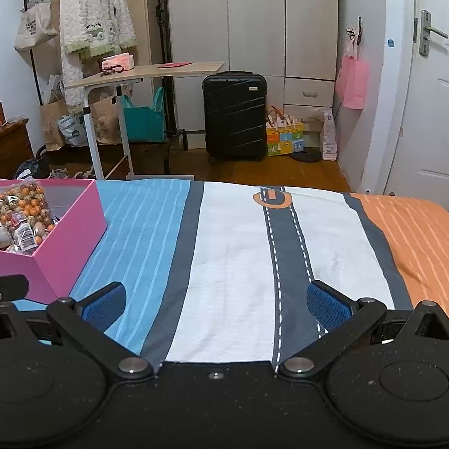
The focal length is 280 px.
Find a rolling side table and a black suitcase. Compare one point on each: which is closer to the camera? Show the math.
Rolling side table: at (144, 72), depth ≈ 91.4 cm
Black suitcase: at (234, 116), depth ≈ 155.4 cm
Depths: 91.4 < 155.4
Closer to the camera: rolling side table
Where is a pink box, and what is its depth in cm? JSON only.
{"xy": [65, 249], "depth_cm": 38.1}
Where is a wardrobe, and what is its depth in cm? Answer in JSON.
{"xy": [249, 16], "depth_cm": 135.5}
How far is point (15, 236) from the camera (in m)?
0.352
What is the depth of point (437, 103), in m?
0.943
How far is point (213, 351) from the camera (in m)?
0.320
